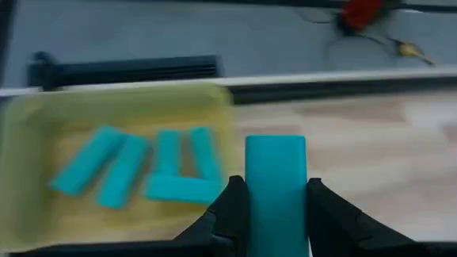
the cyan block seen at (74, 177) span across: 2.6 centimeters
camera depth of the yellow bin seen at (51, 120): 25.2 centimeters
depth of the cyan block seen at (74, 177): 24.7 centimeters
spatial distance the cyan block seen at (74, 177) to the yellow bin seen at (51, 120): 6.2 centimeters
